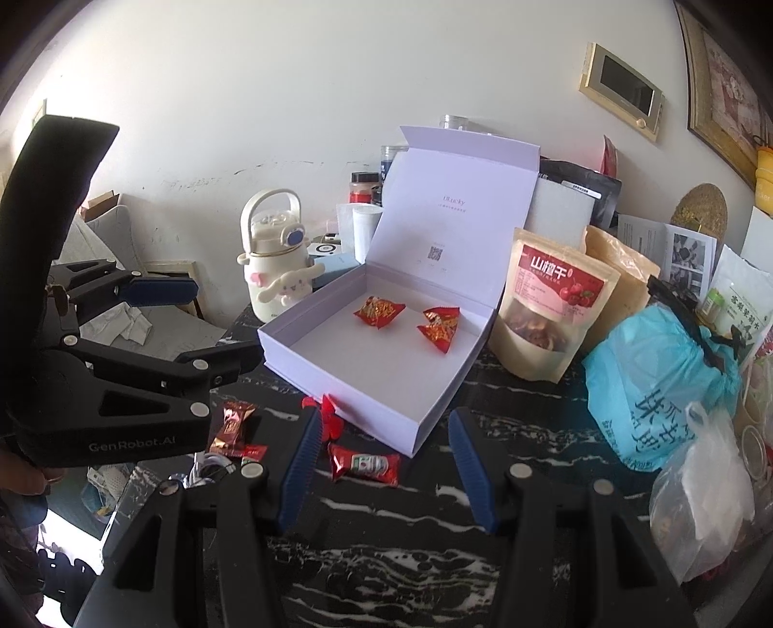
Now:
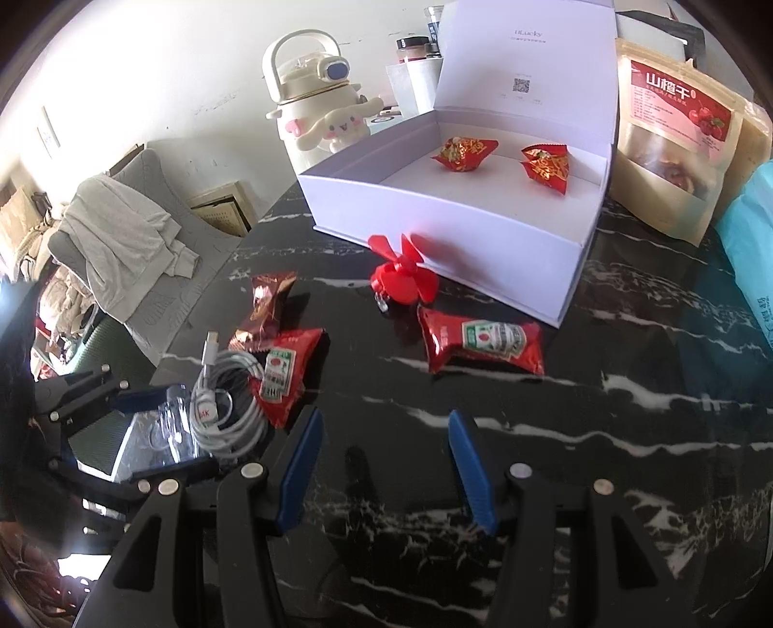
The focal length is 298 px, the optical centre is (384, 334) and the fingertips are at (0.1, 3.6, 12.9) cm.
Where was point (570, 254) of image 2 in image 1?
[413, 426]
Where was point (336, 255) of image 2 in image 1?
[280, 392]
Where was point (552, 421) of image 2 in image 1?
[400, 510]
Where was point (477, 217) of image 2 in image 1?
[364, 398]
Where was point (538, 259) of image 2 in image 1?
[397, 425]
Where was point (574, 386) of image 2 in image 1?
[416, 492]
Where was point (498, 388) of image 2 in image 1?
[370, 490]
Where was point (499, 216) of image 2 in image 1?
[375, 401]
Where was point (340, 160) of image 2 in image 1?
[287, 316]
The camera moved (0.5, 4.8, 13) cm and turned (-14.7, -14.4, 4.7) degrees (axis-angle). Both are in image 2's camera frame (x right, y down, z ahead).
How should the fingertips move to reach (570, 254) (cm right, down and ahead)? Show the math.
Match in image 1: (413, 426)
Lens distortion: too large to triangulate
Depth by eye ~ 11.4 cm
Right of the camera ~ 8.6 cm
Down from the camera ~ -3.7 cm
Offset = (right, down, depth) - fingertips = (8.6, -3.7, 11.4) - (0.1, 3.6, 12.9) = (8.5, -7.3, -1.5) cm
If I closed now, would that point be between the fingertips? no
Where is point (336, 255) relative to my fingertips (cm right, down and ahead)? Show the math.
Match in image 1: (280, 392)
Lens distortion: too large to triangulate
Depth by eye ~ 22.9 cm
Right of the camera ~ -3.8 cm
Down from the camera ~ -6.3 cm
Offset = (right, down, depth) - fingertips = (-3.8, -6.3, 22.9) - (0.1, 3.6, 12.9) = (-3.9, -9.9, 10.0) cm
If I closed now, would that point be between the fingertips? no
